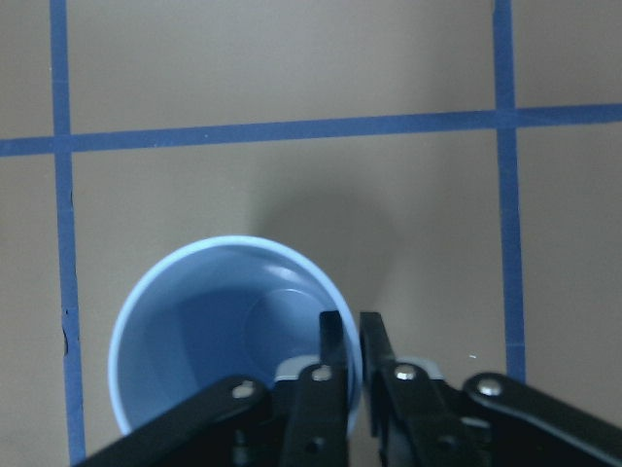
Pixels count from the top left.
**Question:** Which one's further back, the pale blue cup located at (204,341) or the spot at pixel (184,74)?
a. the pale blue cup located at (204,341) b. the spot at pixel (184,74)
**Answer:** b.

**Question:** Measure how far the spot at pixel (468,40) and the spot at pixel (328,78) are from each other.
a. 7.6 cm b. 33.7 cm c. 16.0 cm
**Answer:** a.

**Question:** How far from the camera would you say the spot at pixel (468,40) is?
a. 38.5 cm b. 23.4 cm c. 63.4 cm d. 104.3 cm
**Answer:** b.

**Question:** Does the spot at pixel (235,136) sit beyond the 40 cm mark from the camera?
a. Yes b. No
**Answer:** b.

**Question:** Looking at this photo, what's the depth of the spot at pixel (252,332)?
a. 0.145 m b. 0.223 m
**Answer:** b.

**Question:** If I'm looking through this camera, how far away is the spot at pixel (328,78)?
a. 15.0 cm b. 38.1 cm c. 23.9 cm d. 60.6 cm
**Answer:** c.

